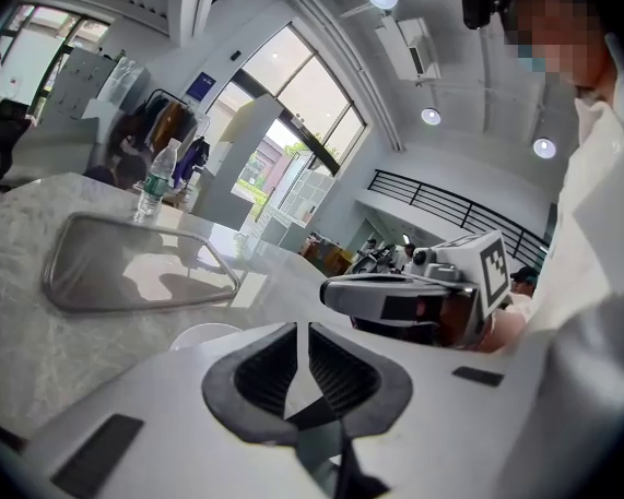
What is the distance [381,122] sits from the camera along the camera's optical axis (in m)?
4.137

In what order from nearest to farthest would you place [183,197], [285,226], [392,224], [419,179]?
1. [183,197]
2. [285,226]
3. [419,179]
4. [392,224]

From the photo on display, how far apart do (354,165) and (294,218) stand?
105.99 inches

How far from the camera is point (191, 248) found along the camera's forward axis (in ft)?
1.234

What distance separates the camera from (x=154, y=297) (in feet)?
0.639

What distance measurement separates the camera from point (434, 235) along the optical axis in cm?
374.7

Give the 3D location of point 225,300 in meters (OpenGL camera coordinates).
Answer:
(-0.176, -0.109, -0.308)

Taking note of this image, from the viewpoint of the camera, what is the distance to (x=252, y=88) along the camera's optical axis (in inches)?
88.69

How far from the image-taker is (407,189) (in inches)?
176.22

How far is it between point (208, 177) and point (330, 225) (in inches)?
152.05

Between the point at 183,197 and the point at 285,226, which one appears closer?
the point at 183,197

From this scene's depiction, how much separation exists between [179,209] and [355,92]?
4976mm

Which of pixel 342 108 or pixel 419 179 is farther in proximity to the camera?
pixel 419 179

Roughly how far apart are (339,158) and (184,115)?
13.243ft

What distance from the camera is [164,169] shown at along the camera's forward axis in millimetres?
320

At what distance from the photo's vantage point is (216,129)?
7.934 feet

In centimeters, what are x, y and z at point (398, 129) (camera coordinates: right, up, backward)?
(305.3, 408.4, -453.8)

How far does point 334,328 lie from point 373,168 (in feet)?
19.764

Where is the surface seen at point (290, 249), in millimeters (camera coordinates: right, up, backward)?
(-425, -2, -3188)

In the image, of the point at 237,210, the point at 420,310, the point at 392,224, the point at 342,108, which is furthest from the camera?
the point at 392,224

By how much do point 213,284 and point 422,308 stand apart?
369mm

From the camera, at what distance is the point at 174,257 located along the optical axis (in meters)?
0.302

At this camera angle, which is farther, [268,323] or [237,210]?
[237,210]
